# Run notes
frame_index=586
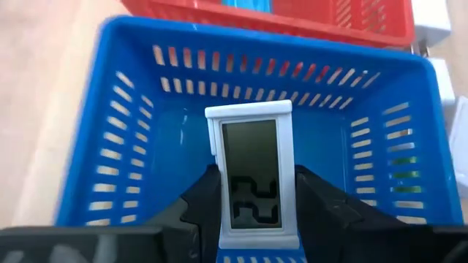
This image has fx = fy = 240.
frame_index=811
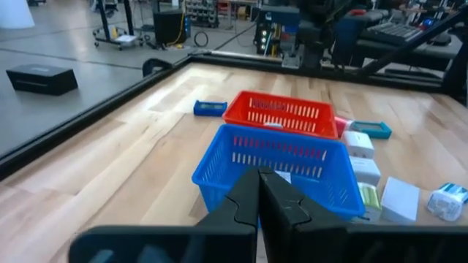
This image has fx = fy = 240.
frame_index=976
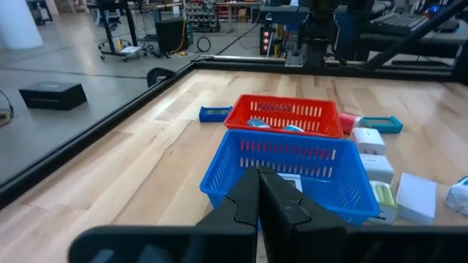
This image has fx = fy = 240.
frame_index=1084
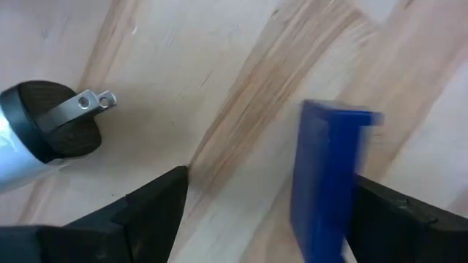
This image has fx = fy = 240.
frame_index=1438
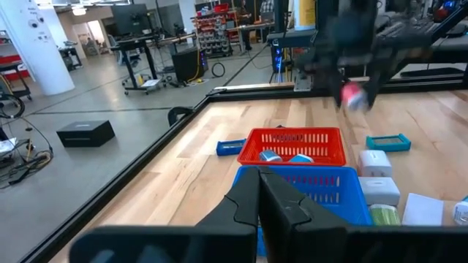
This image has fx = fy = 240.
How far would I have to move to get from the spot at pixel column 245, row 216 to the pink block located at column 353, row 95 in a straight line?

35.2 cm.

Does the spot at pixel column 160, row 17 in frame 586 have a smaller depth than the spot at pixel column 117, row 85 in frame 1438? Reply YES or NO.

YES.

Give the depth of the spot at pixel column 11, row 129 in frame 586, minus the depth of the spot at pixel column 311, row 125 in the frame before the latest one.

4.1 cm.

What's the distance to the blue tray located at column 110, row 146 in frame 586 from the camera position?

10.2 cm.

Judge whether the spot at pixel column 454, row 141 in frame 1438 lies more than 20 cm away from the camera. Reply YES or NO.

YES.

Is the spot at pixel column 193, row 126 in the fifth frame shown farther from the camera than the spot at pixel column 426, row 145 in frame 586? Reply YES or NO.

YES.

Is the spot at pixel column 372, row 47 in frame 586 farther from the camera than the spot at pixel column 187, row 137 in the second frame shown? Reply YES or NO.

NO.

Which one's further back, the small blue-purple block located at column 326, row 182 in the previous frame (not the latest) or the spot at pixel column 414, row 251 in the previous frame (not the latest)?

The small blue-purple block located at column 326, row 182 in the previous frame (not the latest).

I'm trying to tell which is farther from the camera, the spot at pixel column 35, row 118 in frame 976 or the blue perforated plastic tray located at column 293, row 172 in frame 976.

The spot at pixel column 35, row 118 in frame 976.

